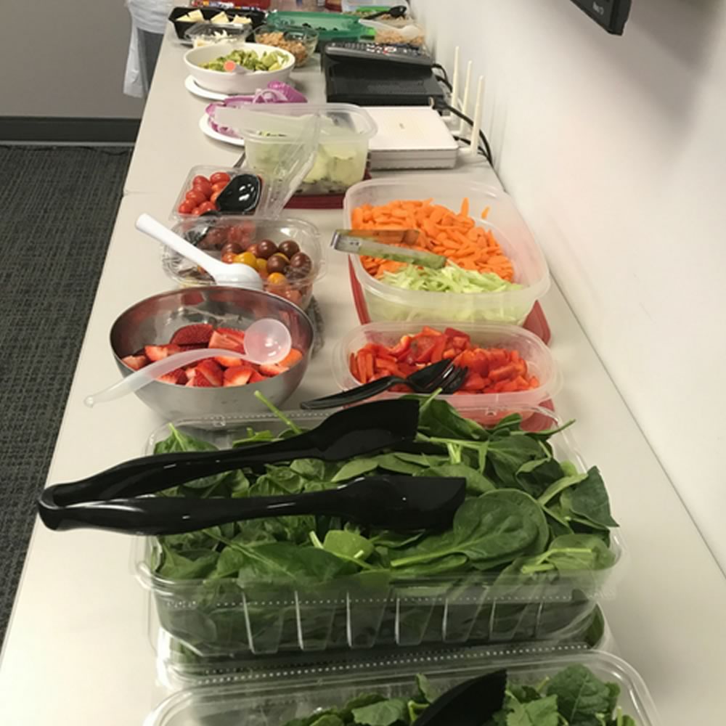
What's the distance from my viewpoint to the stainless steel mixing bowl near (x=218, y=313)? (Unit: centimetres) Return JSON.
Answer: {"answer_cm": 92.6}
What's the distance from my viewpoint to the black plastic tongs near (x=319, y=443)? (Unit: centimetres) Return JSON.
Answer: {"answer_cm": 72.4}
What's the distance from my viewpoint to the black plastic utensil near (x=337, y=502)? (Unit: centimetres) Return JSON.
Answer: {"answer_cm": 66.8}
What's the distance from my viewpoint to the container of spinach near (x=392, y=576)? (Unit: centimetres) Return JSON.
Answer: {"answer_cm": 66.0}
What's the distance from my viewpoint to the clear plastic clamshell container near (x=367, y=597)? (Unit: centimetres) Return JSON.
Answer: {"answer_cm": 66.0}
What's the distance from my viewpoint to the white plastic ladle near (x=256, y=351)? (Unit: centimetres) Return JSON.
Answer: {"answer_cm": 87.4}
